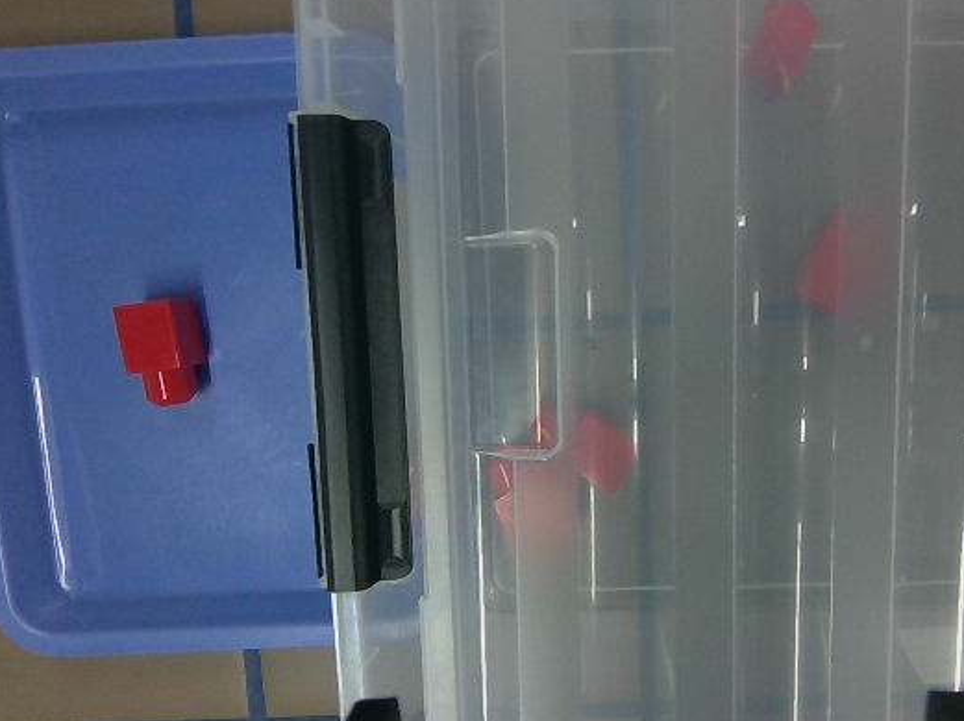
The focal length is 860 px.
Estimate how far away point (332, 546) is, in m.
0.316
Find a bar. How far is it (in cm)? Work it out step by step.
Location: (356, 346)
Endpoints: (339, 115), (364, 589)
Apparent size = √((364 - 339)² + (589 - 115)²) = 475 px
Physical size ≈ 17.1 cm
Depth = focal length × physical size / apparent size = 860 × 17.1 / 475 = 31.0 cm
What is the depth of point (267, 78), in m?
0.450
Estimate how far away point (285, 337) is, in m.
0.485
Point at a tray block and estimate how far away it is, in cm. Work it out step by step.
Location: (161, 342)
Endpoints: (154, 300), (175, 405)
Apparent size = √((175 - 154)² + (405 - 300)²) = 107 px
Physical size ≈ 5.8 cm
Depth = focal length × physical size / apparent size = 860 × 5.8 / 107 = 46.6 cm
